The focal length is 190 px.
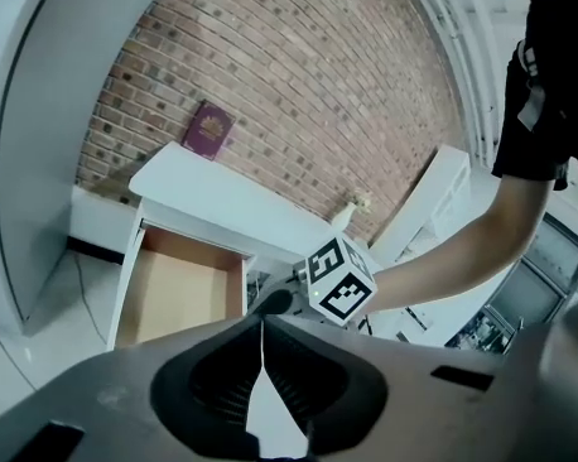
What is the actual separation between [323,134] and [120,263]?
1300 millimetres

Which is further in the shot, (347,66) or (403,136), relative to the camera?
(403,136)

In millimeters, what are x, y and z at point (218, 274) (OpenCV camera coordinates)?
(-210, 135, 549)

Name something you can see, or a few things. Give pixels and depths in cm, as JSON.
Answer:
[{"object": "brick wall", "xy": [304, 66], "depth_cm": 73.4}, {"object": "drawer", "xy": [177, 294], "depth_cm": 42.9}]

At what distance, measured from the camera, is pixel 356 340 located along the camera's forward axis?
7.0 cm

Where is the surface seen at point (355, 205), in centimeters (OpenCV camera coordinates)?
(42.9, -16.4, 122.1)

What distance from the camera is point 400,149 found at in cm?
131.1

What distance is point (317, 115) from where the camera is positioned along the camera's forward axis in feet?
2.961

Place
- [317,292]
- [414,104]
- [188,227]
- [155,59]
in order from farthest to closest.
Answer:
[414,104]
[155,59]
[188,227]
[317,292]

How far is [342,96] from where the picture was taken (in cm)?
89.8

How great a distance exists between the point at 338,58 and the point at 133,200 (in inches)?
48.72

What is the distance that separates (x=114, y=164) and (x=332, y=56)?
1154 mm

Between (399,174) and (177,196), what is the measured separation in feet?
5.373

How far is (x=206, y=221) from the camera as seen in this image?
339mm

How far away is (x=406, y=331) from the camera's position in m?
1.295

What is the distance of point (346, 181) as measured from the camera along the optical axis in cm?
123.9

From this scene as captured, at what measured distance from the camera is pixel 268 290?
303 millimetres

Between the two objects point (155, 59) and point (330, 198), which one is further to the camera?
point (330, 198)
